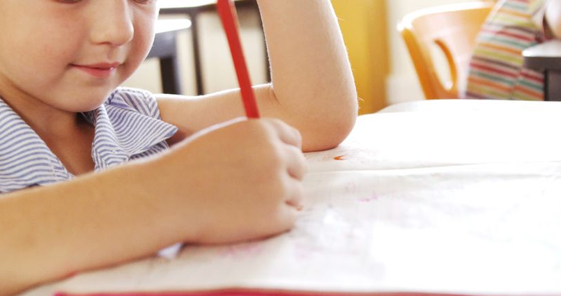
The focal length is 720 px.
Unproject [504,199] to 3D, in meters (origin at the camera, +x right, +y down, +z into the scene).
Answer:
(0.16, 0.04, 0.52)

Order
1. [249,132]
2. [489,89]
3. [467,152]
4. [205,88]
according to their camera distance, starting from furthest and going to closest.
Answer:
[205,88] > [489,89] > [467,152] > [249,132]

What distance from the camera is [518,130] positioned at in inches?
30.2

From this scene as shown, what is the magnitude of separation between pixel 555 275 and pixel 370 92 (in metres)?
3.51

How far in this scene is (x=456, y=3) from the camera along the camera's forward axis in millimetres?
3796

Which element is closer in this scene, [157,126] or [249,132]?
[249,132]

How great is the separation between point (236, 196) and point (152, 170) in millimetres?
59

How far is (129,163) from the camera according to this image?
1.62 feet

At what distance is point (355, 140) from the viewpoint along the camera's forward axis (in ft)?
2.66

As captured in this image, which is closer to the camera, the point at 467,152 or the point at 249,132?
the point at 249,132

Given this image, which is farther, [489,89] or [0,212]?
[489,89]

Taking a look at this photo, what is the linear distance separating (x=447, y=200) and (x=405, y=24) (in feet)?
4.34

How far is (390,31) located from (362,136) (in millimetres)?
3220

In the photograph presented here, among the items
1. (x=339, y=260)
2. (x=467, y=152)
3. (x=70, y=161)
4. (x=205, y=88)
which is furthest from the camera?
(x=205, y=88)

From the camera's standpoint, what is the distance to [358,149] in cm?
75

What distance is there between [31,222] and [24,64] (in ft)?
1.07

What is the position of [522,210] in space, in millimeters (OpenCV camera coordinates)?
(167, 43, 496)

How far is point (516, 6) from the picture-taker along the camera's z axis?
72.8 inches

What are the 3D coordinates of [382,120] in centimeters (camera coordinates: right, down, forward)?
(13, -3, 90)

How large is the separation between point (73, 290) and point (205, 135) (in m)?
0.15

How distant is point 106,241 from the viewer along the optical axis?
1.45ft

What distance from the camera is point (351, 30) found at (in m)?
3.72

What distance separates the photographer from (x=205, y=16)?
4214 millimetres
